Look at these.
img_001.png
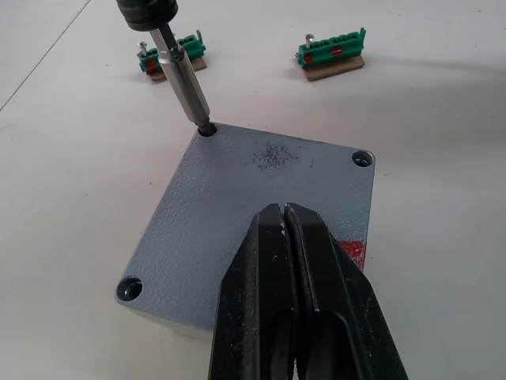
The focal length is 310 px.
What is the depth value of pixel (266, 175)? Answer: It's roughly 0.113 meters from the lens.
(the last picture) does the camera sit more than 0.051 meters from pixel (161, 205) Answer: Yes.
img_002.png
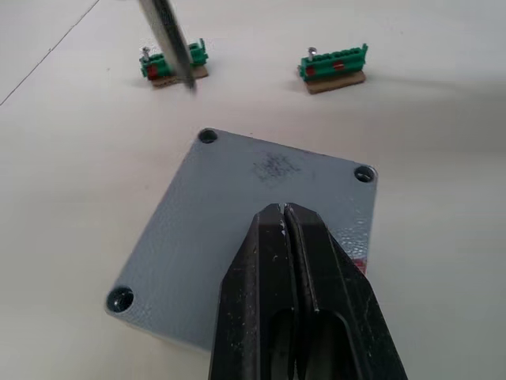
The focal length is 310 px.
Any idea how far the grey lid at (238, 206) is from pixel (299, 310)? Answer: Roughly 0.051 meters in a straight line.
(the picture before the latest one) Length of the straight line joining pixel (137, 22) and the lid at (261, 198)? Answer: The distance is about 0.065 meters.
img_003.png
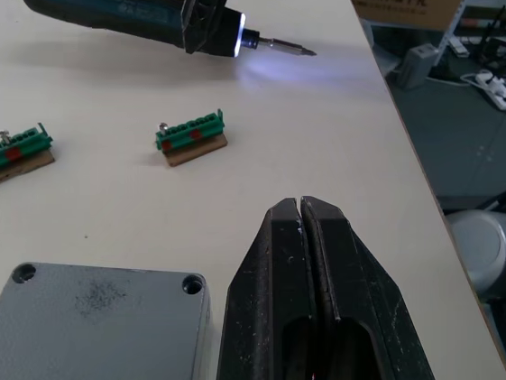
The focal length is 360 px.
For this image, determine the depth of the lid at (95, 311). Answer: About 0.125 meters.
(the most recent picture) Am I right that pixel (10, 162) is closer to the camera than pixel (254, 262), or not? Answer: No.
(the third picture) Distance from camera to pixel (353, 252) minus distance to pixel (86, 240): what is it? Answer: Close to -0.133 meters.
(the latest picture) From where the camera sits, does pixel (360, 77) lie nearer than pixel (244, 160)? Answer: No.
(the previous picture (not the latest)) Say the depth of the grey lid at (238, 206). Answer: Roughly 0.108 meters.
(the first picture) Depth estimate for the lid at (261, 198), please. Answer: About 0.109 meters.
